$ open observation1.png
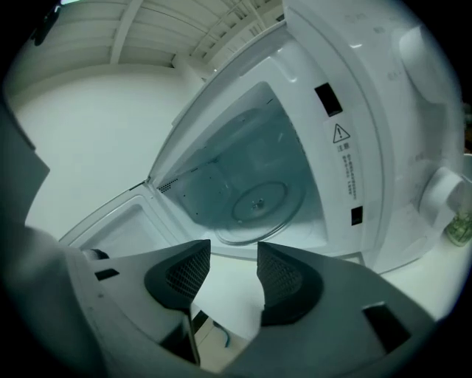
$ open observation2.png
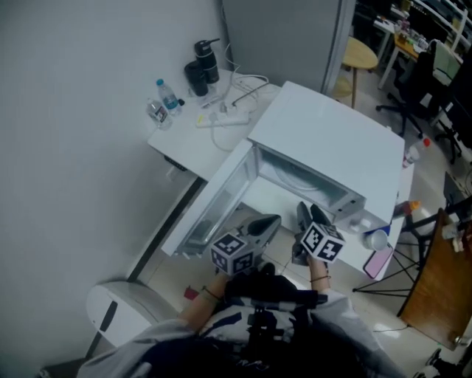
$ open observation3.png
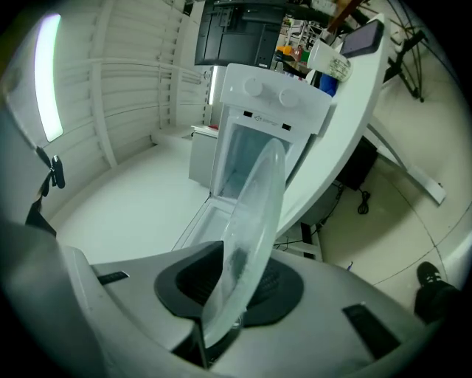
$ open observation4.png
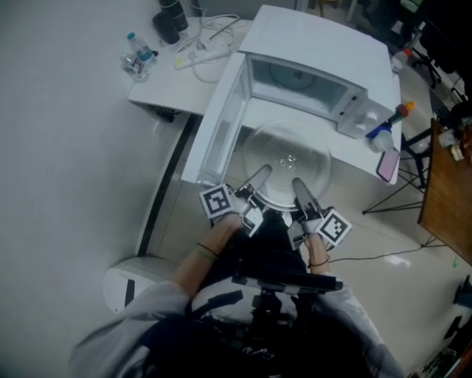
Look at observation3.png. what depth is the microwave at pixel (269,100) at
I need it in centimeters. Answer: 20.3
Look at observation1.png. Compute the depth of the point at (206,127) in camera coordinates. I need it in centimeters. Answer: 10.3
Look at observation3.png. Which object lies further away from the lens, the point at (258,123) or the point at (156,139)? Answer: point at (156,139)
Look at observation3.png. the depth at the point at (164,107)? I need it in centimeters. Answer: 183.2
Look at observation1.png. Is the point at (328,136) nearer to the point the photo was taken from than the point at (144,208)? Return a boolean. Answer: true
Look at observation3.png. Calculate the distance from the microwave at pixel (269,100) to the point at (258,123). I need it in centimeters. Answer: 6.9
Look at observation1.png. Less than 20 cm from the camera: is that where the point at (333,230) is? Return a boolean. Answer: true
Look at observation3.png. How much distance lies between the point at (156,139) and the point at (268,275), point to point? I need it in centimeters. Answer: 261.1
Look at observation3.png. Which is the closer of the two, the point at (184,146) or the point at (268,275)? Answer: point at (268,275)
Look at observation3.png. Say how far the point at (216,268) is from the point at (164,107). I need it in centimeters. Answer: 286.5
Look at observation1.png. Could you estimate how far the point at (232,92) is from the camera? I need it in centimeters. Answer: 7.8
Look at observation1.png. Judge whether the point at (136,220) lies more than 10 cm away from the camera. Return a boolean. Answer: true
